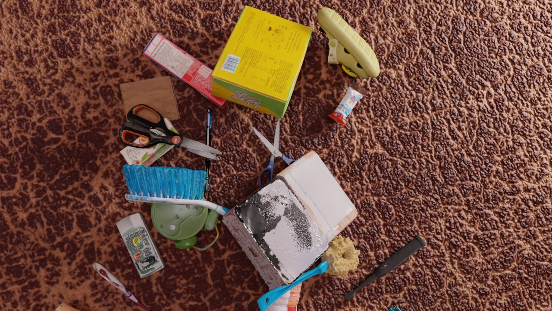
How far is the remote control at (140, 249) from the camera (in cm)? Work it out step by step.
Opposite edges: (127, 216), (153, 273)
Actual size across the view ≈ 13.5 cm
Size in pixels = √((153 − 127)² + (273 − 216)²) = 63 px
Focal length ≈ 400 px
Distance = focal length × actual size / size in pixels = 400 × 13.5 / 63 = 85.7 cm
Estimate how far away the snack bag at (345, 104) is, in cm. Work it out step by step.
Opposite edges: (359, 86), (335, 121)
Actual size across the view ≈ 9.3 cm
Size in pixels = √((359 − 335)² + (121 − 86)²) = 42 px
Distance = focal length × actual size / size in pixels = 400 × 9.3 / 42 = 88.6 cm
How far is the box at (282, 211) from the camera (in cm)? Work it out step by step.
Opposite edges: (247, 257), (341, 186)
Actual size across the view ≈ 23.5 cm
Size in pixels = √((341 − 247)² + (257 − 186)²) = 118 px
Distance = focal length × actual size / size in pixels = 400 × 23.5 / 118 = 79.7 cm
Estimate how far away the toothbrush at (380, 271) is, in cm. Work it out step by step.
Opposite edges: (345, 298), (423, 238)
Actual size across the view ≈ 21.4 cm
Size in pixels = √((423 − 345)² + (298 − 238)²) = 98 px
Distance = focal length × actual size / size in pixels = 400 × 21.4 / 98 = 87.3 cm
